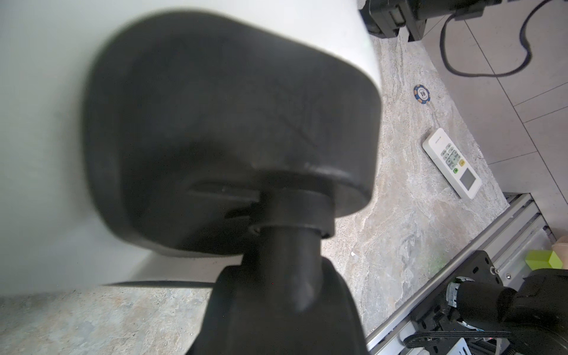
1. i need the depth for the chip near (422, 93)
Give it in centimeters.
The chip near (422, 93) lies at roughly 42.1 cm from the camera.
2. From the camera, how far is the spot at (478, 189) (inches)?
Looking through the camera, the spot at (478, 189) is about 16.3 in away.
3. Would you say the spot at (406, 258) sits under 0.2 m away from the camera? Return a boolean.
false
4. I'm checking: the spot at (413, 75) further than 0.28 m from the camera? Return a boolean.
true
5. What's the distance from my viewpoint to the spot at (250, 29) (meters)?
The spot at (250, 29) appears at a camera distance of 0.044 m.
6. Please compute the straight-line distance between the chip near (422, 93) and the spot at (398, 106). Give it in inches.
distance from the chip near (422, 93) to the spot at (398, 106) is roughly 3.1 in
